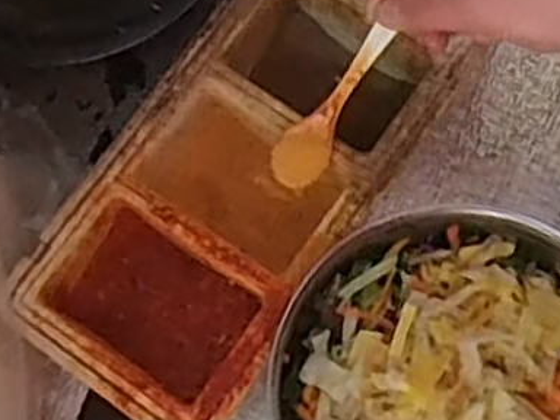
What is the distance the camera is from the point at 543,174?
0.508m

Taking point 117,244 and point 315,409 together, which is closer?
point 315,409

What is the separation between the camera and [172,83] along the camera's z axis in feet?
1.504

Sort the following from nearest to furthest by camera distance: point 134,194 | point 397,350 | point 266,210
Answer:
point 397,350
point 134,194
point 266,210

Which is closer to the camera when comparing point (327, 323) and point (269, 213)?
point (327, 323)

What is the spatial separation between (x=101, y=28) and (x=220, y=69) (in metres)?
0.118

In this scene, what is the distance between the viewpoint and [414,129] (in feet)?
1.465

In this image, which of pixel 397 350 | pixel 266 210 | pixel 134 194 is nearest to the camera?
pixel 397 350

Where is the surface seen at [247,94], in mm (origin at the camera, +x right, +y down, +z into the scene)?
(-16, -57, 458)

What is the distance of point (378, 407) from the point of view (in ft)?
1.324

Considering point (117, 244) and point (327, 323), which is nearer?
point (327, 323)

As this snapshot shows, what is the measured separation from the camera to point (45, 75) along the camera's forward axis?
53.6 centimetres

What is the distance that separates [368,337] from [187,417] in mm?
87

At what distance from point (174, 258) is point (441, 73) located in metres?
0.162

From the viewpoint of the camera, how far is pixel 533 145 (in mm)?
513

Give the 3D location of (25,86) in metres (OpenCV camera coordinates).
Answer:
(-0.144, -0.070, 0.535)

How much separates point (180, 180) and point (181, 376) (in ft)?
0.332

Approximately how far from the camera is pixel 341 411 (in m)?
0.416

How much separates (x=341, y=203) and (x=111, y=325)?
0.430ft

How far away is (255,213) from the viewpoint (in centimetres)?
49.5

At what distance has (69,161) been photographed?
52.5 cm

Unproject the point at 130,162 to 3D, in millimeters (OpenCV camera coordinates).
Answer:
(-72, -23, 454)

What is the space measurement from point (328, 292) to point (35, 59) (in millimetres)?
227
